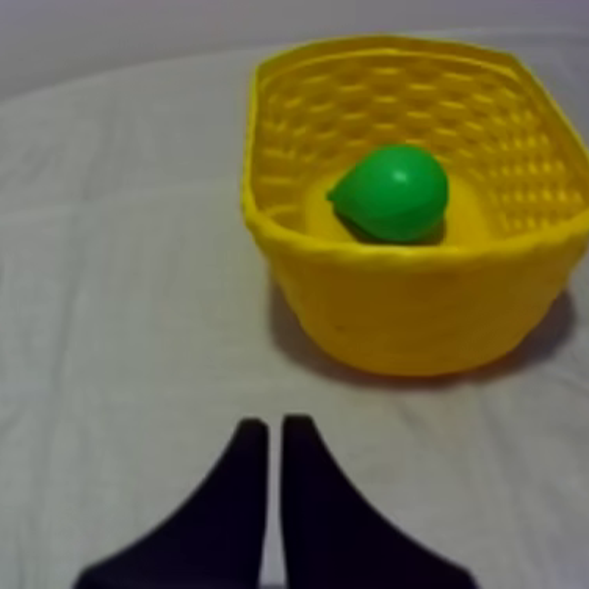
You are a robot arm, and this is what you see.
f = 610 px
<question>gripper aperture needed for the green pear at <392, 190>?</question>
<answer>6.6 centimeters</answer>
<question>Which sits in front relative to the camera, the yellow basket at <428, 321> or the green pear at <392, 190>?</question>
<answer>The yellow basket</answer>
